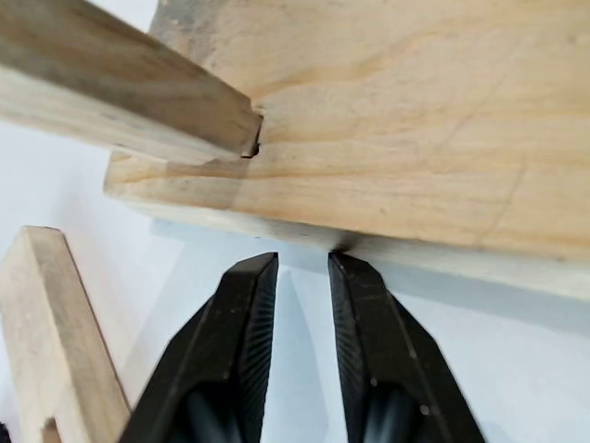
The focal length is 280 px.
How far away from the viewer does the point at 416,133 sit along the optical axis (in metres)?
0.064

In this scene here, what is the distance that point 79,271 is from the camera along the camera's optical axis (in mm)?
190

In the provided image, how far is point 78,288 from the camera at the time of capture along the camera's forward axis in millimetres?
180

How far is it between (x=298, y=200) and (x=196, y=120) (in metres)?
0.033

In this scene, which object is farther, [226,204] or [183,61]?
[226,204]

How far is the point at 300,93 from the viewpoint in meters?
0.084

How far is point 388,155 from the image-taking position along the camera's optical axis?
67 mm

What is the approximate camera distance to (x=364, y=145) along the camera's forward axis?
7.0 cm

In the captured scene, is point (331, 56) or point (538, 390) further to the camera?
point (331, 56)

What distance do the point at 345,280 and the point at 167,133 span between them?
5.7 cm

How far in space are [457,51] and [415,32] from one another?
0.039ft

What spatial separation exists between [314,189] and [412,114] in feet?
0.103

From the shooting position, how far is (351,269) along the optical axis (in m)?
0.074

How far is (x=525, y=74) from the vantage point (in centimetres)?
5.7

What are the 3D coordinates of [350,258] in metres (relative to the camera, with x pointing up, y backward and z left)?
(-0.011, -0.079, -0.016)

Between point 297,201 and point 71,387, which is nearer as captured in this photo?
point 297,201

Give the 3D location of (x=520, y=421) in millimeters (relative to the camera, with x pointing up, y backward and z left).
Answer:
(-55, -72, -62)

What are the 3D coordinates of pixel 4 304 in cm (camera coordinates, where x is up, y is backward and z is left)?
(-5.5, -18.5, 19.4)

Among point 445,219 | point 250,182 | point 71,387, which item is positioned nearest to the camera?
point 445,219

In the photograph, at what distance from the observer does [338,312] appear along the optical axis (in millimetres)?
74

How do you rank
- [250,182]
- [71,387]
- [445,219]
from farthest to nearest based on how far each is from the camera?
[71,387], [250,182], [445,219]

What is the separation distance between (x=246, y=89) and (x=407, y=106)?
0.173ft

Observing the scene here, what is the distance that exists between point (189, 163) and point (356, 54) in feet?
0.217
